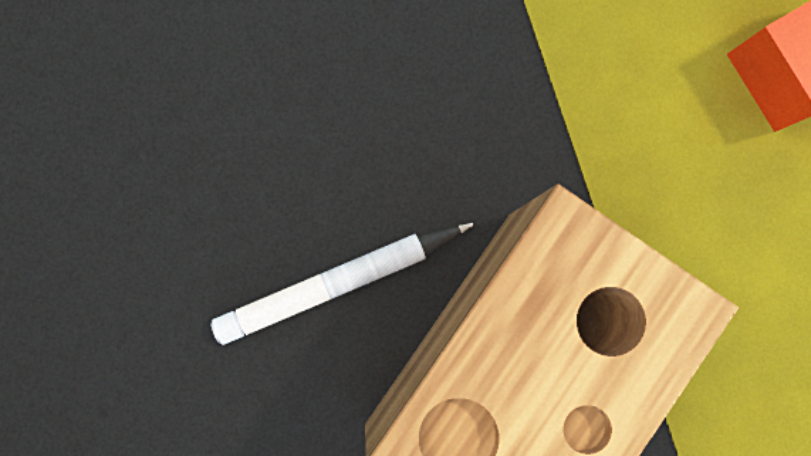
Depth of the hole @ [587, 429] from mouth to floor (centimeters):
0.6
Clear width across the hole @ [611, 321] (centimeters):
1.6
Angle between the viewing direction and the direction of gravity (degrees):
6
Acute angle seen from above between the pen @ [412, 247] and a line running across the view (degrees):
23
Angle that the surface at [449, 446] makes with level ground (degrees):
0
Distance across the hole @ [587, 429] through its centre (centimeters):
1.1
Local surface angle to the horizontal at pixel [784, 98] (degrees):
90
